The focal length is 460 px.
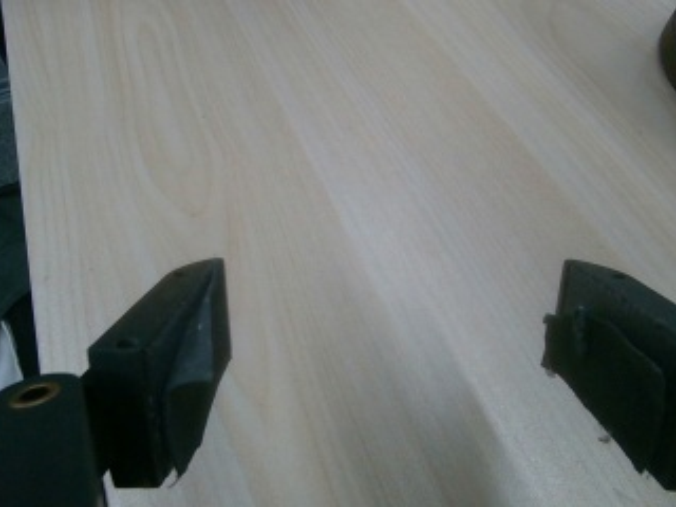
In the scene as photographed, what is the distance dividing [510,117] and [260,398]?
0.486ft

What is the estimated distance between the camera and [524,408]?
0.134m

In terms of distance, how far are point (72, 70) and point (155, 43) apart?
0.040 meters

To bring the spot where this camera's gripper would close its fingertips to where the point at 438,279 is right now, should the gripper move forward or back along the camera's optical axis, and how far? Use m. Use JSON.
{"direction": "forward", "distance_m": 0.044}

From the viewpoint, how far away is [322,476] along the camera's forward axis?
0.128 metres

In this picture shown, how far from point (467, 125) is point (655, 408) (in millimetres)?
144

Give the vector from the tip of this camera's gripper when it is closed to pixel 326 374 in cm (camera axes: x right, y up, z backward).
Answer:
(-1.5, -3.1, -3.0)

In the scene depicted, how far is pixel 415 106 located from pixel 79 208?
14.1cm

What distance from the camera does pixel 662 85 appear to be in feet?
0.641

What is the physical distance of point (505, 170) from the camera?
6.98 inches

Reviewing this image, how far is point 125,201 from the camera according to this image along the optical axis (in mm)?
178

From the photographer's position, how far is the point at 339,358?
0.145 meters

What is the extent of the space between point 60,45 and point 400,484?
9.71 inches

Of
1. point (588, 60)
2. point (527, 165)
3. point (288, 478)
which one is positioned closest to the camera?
point (288, 478)

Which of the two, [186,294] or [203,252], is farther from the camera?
[203,252]

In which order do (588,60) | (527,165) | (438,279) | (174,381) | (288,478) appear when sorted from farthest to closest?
(588,60), (527,165), (438,279), (288,478), (174,381)

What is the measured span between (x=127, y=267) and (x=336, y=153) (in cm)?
9.0

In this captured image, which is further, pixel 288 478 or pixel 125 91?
pixel 125 91

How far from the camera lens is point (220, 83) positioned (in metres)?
0.208

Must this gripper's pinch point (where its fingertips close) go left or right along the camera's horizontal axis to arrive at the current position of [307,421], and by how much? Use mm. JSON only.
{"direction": "left", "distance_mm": 20}

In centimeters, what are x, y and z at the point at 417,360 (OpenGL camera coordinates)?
(2.5, -3.3, -14.3)

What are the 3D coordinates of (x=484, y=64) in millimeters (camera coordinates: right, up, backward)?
(67, 86, -207)

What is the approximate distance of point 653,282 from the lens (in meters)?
0.151

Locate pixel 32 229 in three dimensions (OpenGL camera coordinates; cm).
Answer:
(-11.4, 0.9, -17.3)

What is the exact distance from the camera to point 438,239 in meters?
0.164

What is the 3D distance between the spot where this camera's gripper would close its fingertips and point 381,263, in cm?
4.8

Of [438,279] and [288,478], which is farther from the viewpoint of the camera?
[438,279]
